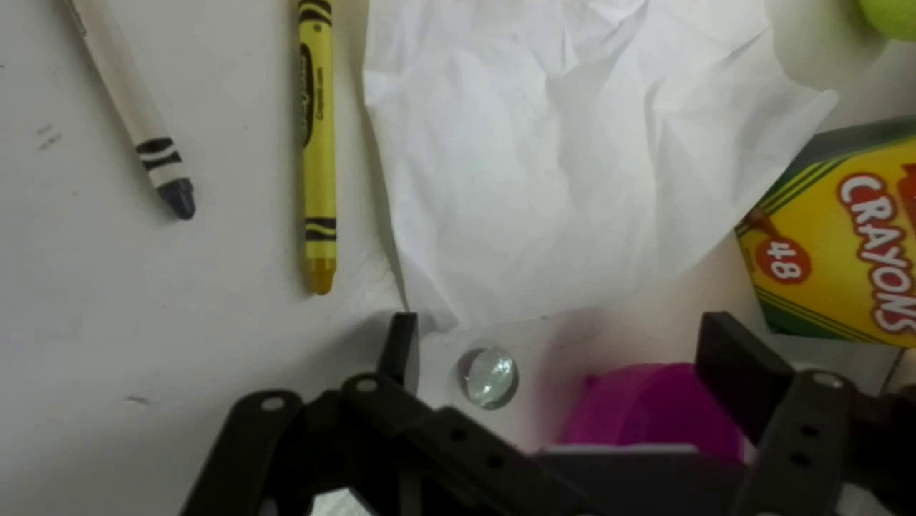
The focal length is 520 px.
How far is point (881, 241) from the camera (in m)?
0.18
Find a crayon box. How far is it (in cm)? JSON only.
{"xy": [844, 244], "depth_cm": 18.7}
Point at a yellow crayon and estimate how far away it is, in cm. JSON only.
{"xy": [320, 151], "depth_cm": 14.6}
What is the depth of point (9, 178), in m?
0.12
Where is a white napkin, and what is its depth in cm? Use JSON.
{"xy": [544, 171], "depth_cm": 18.4}
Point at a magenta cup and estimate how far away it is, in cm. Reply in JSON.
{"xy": [661, 402], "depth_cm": 17.7}
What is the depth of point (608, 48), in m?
0.20
